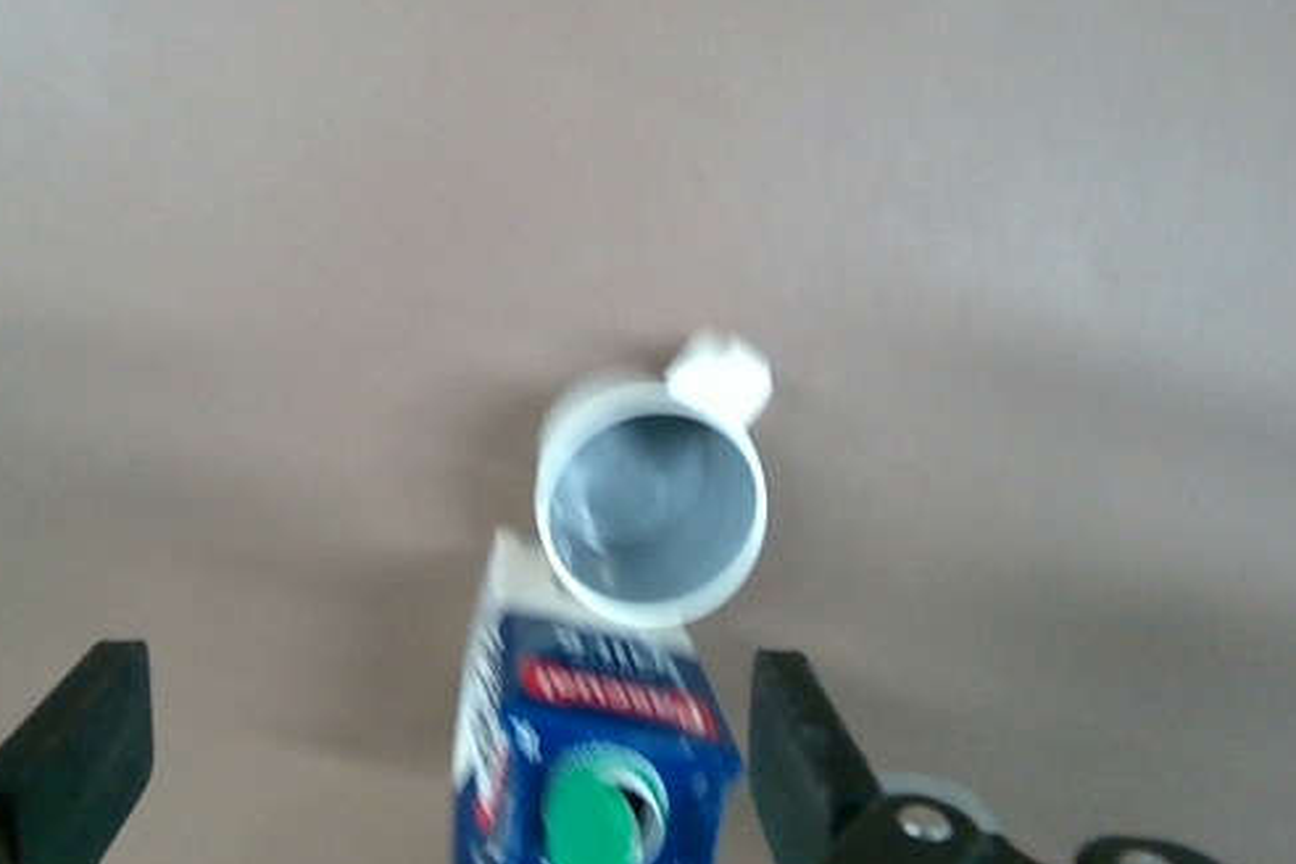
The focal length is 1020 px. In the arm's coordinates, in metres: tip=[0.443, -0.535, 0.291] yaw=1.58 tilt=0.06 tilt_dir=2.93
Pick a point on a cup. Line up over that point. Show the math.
Cup: pixel (649, 520)
Spot straight below the gripper: (486, 441)
Error right in the image ≈ 0.072 m
Error up in the image ≈ -0.036 m
Image right, in the arm's axes = (cos(yaw), sin(yaw)) = (cos(1.58), sin(1.58)) = (-0.009, 1.000)
Image up, in the arm's axes = (-sin(yaw), cos(yaw)) = (-1.000, -0.009)
Move = error right * image right + error up * image up = 0.072 * (-0.009, 1.000) + (-0.036) * (-1.000, -0.009) = (0.035, 0.072) m
New position = tip + move = (0.443, -0.535) + (0.035, 0.072) = (0.478, -0.463) m
Distance to move = sqrt(0.035^2 + 0.072^2) = 0.080 m
Lined up before the move (within 0.02 m)? 0.080 >= 0.02, so no
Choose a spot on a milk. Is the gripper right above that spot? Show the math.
Milk: pixel (588, 783)
Spot straight below the gripper: (486, 441)
Error right in the image ≈ 0.030 m
Error up in the image ≈ -0.067 m
Image right, in the arm's axes = (cos(yaw), sin(yaw)) = (cos(1.58), sin(1.58)) = (-0.009, 1.000)
Image up, in the arm's axes = (-sin(yaw), cos(yaw)) = (-1.000, -0.009)
Move = error right * image right + error up * image up = 0.030 * (-0.009, 1.000) + (-0.067) * (-1.000, -0.009) = (0.067, 0.031) m
New position = tip + move = (0.443, -0.535) + (0.067, 0.031) = (0.510, -0.504) m
Distance to move = sqrt(0.067^2 + 0.031^2) = 0.074 m
Lined up (within 0.02 m)? 0.074 >= 0.02, so no
